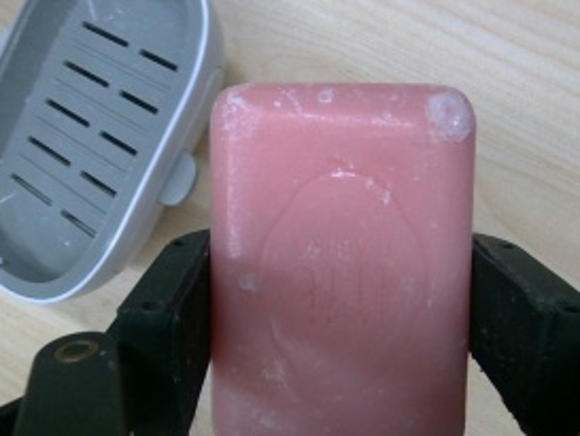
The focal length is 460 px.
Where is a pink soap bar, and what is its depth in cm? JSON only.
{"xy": [340, 266], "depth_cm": 8.3}
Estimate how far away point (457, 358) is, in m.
0.086
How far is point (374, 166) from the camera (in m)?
0.081
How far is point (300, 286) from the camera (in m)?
0.083
